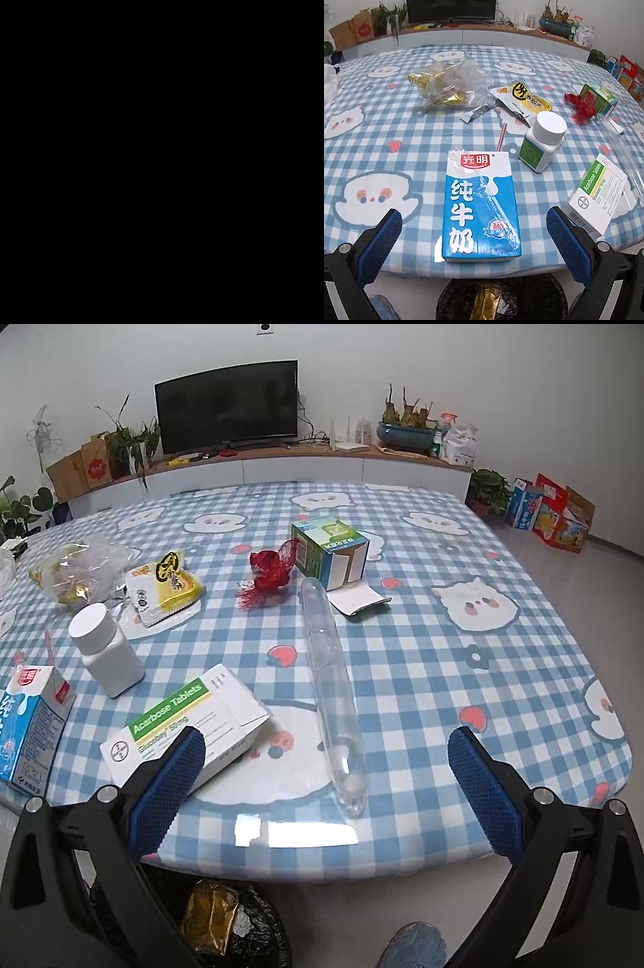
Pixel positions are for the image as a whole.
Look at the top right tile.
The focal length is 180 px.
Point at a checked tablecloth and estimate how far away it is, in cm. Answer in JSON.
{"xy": [387, 157], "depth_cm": 23.2}
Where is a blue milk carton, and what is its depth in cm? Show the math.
Pixel: (480, 206)
Edges: (443, 204), (516, 204)
Span in pixels = 516 - 443 = 73 px
Actual span ~ 6.5 cm
Depth = focal length * actual span / span in pixels = 180 * 6.5 / 73 = 16.0 cm
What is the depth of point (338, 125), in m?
0.272
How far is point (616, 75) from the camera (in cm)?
139.8
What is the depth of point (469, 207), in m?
0.152
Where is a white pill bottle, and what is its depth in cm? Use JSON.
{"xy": [542, 142], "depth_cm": 18.9}
